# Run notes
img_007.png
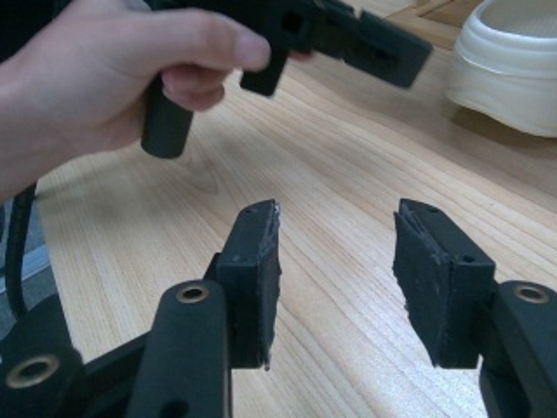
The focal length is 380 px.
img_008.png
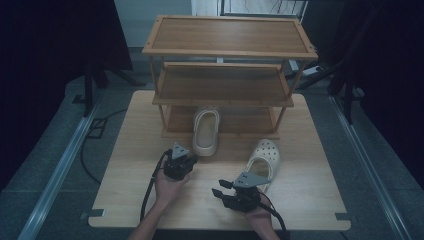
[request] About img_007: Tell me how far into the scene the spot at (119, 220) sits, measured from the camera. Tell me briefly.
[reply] It's 24.4 centimetres away.
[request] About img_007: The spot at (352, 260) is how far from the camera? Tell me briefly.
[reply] Depth: 18.5 centimetres.
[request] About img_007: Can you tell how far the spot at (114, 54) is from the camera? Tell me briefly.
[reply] 16.4 centimetres, roughly.
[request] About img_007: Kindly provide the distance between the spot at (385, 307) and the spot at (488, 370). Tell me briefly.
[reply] roughly 9.7 centimetres
